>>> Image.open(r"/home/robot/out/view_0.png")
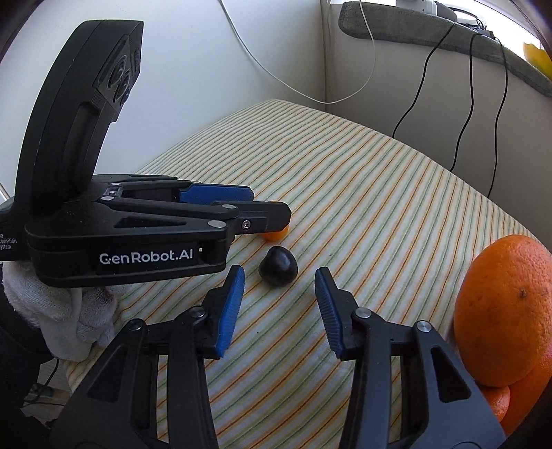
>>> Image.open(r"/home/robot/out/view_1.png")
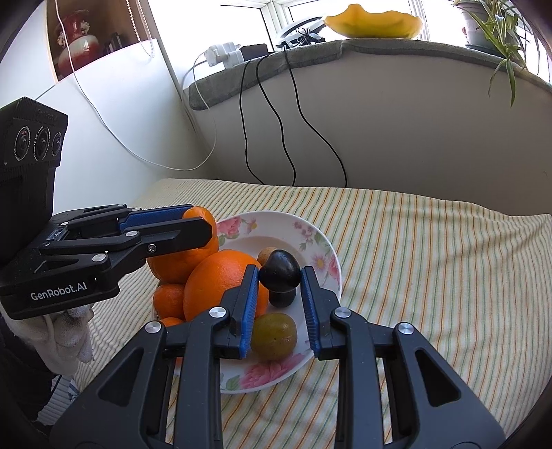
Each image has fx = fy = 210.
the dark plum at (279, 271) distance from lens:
11.6 centimetres
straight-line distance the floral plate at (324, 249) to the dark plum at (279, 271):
6.9 centimetres
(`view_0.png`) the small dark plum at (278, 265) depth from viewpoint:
13.0 centimetres
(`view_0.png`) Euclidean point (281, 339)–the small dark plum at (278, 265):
4.6 centimetres
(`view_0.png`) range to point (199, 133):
28.4 centimetres
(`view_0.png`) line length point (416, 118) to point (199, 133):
36.7 centimetres
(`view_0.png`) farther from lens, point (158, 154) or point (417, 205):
Point (158, 154)
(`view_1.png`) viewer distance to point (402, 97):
26.6 centimetres
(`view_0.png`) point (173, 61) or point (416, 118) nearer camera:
Point (173, 61)
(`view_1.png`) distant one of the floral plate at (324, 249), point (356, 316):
The floral plate at (324, 249)
